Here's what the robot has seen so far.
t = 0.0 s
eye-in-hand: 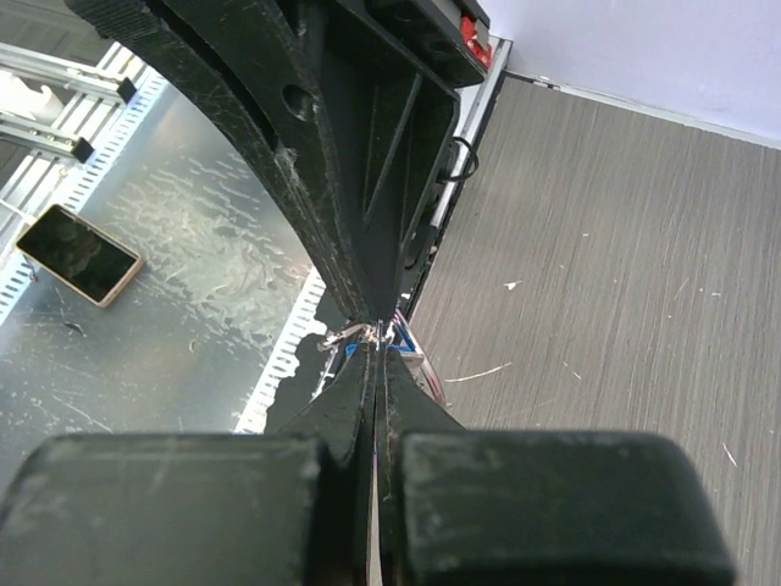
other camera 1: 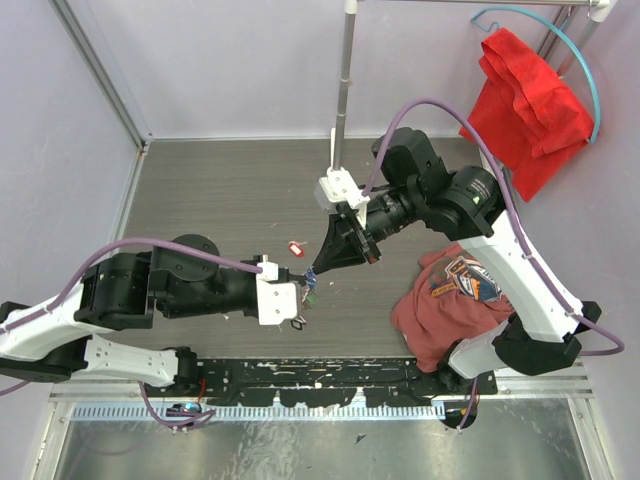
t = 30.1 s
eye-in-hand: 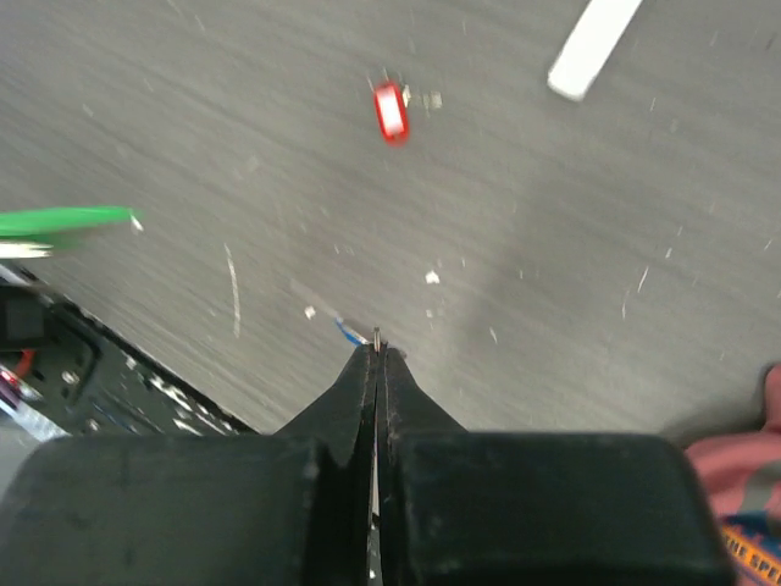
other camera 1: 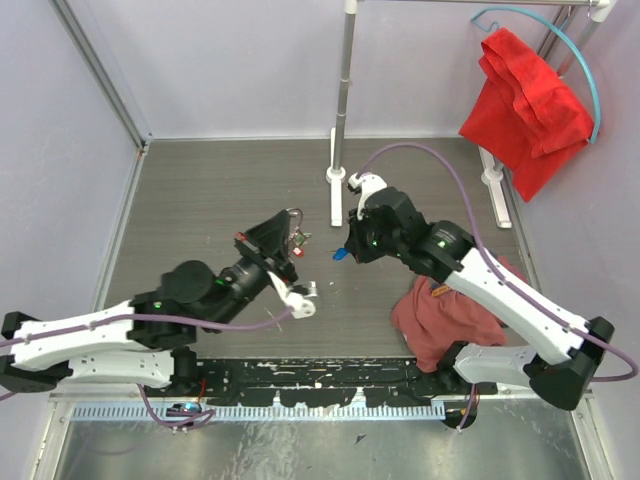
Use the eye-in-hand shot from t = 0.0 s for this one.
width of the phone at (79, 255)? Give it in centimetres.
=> 7.7 centimeters
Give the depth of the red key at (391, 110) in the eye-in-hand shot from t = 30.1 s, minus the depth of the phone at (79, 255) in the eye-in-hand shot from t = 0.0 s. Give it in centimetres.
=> -23.1 centimeters
